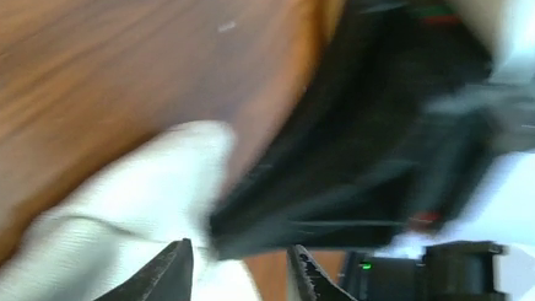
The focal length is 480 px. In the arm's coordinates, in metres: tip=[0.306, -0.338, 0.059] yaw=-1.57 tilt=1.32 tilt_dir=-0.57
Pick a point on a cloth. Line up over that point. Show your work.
Cloth: at (151, 200)
Spot straight below the gripper: (135, 250)
Offset right in the image ≈ 0.004 m
Offset up in the image ≈ 0.018 m
Image right, in the arm's axes = (cos(yaw), sin(yaw)) = (cos(-1.57), sin(-1.57)) = (0.001, -1.000)
Image up, in the arm's axes = (-sin(yaw), cos(yaw)) = (1.000, 0.001)
Move = offset right × image right + offset up × image up = 0.004 × (0.001, -1.000) + 0.018 × (1.000, 0.001) = (0.018, -0.004) m
New position = tip + move = (0.306, -0.338) + (0.018, -0.004) = (0.324, -0.342) m
Distance to move = √(0.018² + (-0.004)²) = 0.018 m
Lined up before the move (within 0.02 m)? 0.018 < 0.02, so yes
